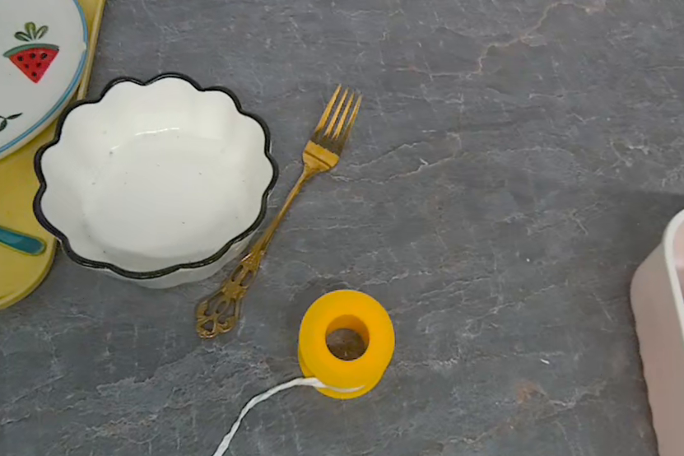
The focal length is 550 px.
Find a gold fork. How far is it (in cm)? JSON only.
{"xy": [286, 206], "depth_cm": 39.2}
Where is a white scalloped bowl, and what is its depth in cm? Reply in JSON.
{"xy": [155, 179], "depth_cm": 37.7}
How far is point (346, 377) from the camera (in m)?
0.322
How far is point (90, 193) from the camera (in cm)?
36.4
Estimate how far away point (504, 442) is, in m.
0.346
